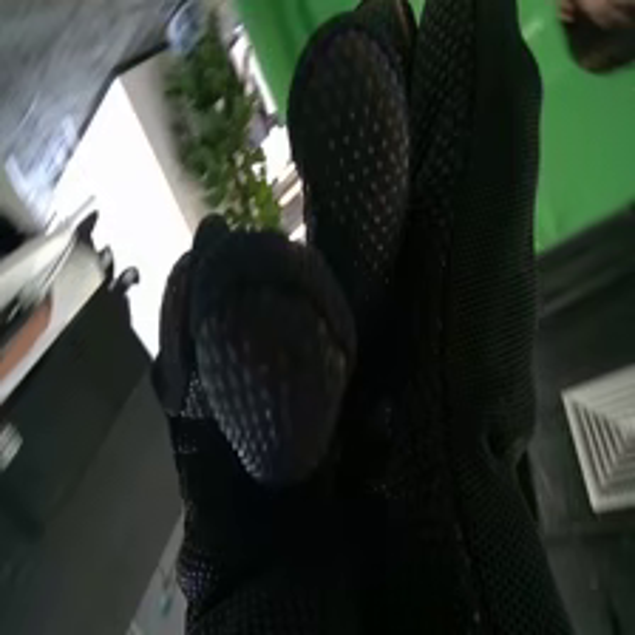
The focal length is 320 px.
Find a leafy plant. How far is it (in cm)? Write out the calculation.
Location: (228, 120)
Edge pixels: (172, 137), (252, 118)
Apparent span = sqrt((252 - 172)**2 + (137 - 118)**2) = 82 px
Actual span ~ 76.2 cm
Depth = focal length * actual span / apparent span = 320 * 76.2 / 82 = 297.4 cm
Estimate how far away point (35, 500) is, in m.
0.663
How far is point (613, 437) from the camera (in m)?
1.985
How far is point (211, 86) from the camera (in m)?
2.758
